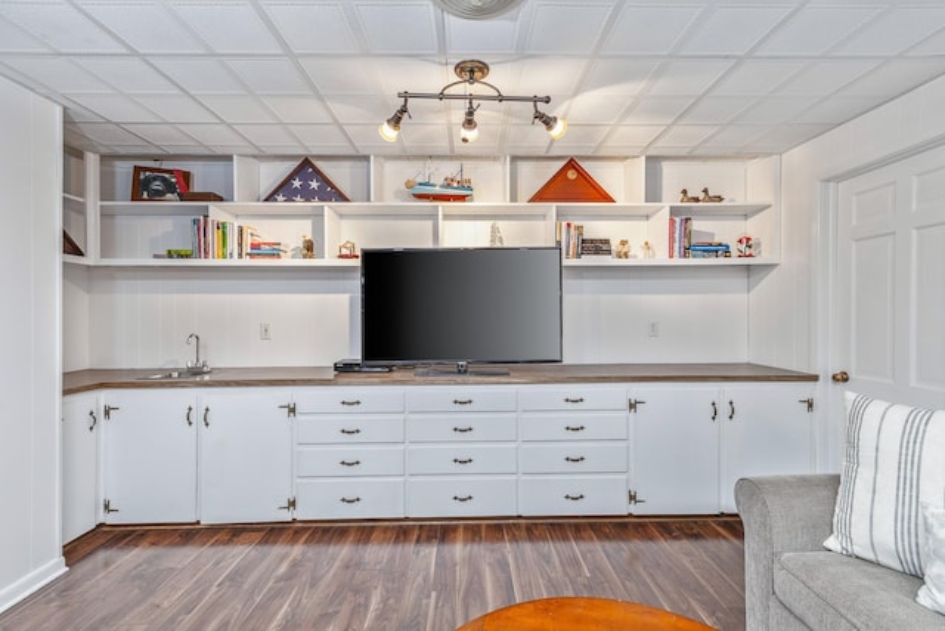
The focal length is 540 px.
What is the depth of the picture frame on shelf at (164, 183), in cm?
354.9
